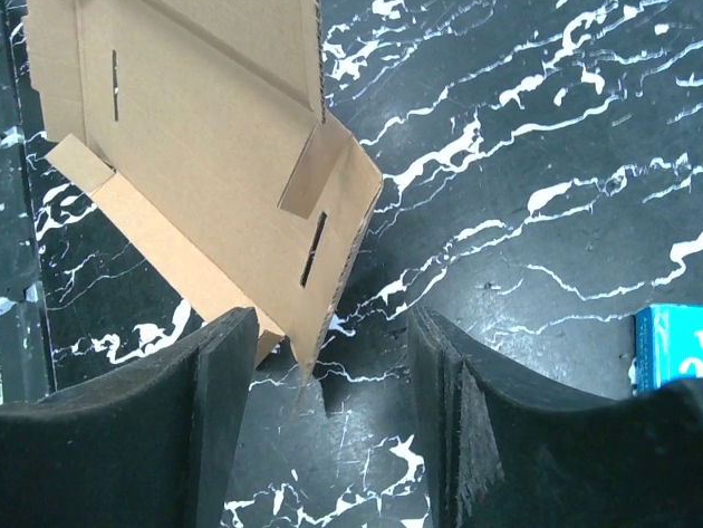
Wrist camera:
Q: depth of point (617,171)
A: 24 centimeters
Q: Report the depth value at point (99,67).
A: 29 centimeters
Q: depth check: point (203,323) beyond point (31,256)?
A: No
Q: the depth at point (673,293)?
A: 21 centimeters
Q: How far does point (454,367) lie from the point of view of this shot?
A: 11 centimeters
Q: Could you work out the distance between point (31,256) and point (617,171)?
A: 41 centimeters
